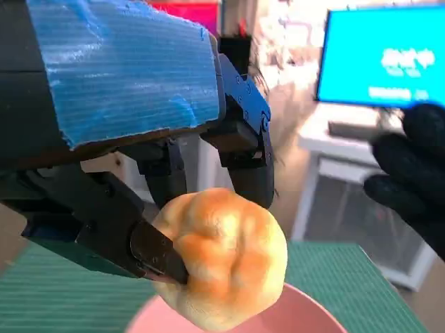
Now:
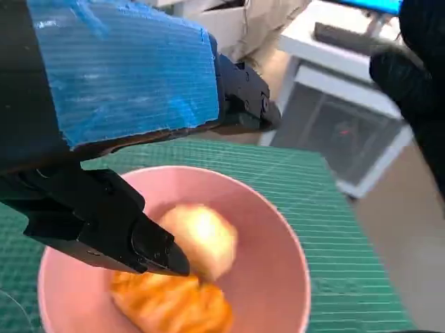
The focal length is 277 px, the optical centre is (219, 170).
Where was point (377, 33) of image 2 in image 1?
[387, 123]
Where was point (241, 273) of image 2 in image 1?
out of view
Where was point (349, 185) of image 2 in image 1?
[400, 274]
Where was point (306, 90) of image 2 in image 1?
[330, 182]
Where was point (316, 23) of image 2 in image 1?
[329, 121]
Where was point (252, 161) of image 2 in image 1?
[290, 257]
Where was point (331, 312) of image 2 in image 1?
out of view
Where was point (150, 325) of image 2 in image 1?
out of view
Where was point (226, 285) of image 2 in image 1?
out of view
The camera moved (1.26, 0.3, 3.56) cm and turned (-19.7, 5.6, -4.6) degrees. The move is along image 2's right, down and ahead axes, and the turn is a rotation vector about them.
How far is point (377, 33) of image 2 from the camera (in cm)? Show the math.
Match in image 1: (387, 123)
Lens distortion: small
Without the rotation = (387, 123) rotated by (19.7, -5.6, 4.6) degrees = (376, 35)
Parallax in y = 35 - 33 = 2 px, too small to triangulate
Estimated depth: about 110.9 cm
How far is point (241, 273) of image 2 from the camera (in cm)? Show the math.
Match in image 1: out of view, so can't triangulate
Estimated depth: about 28.8 cm
